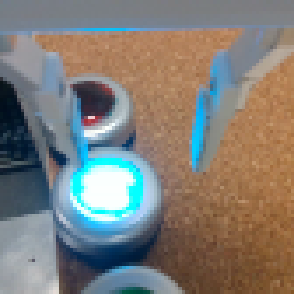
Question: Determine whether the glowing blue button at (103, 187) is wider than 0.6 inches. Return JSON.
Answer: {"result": true}

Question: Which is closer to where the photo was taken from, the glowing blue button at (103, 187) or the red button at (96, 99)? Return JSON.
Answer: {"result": "glowing blue button"}

